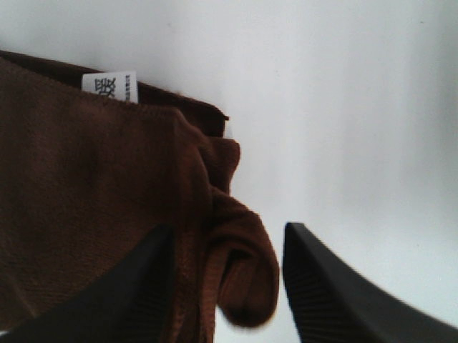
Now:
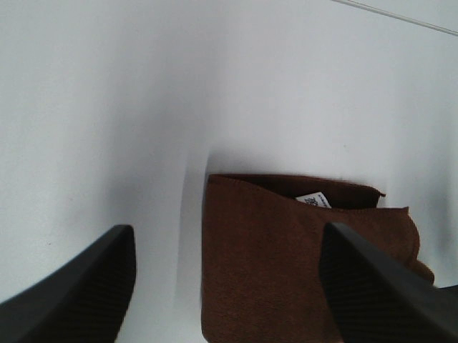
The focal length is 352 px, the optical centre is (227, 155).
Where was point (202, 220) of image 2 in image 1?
out of view
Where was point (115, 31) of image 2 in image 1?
out of view
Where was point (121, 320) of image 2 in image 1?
on the gripper
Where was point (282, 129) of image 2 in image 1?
out of view
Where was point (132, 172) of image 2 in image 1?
out of view
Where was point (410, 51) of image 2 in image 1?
out of view
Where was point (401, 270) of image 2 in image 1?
on the gripper
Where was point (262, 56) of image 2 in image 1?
out of view
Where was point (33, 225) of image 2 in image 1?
out of view
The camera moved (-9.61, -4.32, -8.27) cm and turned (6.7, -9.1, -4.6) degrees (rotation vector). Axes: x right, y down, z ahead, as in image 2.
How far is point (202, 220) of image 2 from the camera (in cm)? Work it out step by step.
Match in image 1: out of view, so can't triangulate
Estimated depth ~ 26.0 cm
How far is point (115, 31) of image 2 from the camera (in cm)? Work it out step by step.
Match in image 1: out of view, so can't triangulate
Estimated depth ~ 25.3 cm
